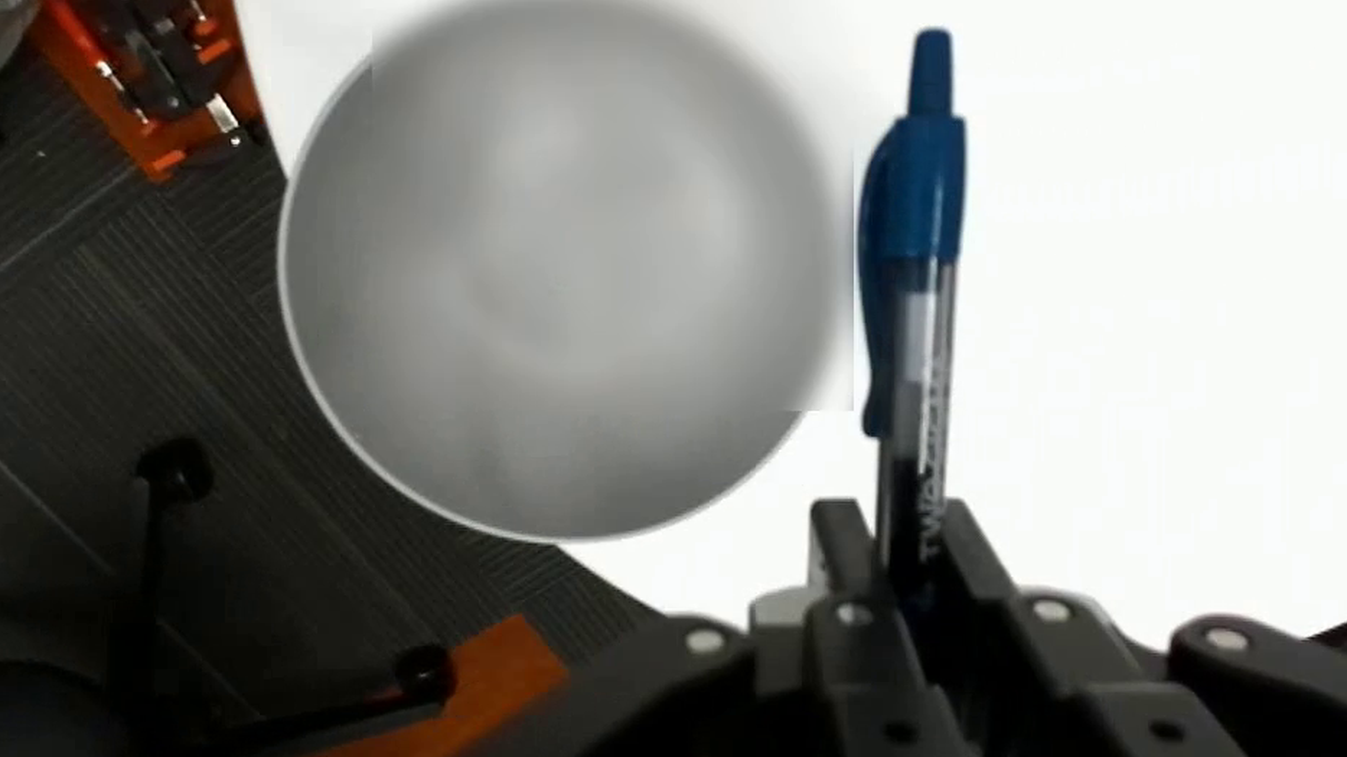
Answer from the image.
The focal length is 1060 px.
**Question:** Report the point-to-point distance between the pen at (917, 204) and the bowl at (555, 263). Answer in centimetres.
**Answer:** 25.8

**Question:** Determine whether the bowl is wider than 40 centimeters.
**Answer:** no

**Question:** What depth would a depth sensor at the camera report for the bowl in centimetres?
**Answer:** 38.5

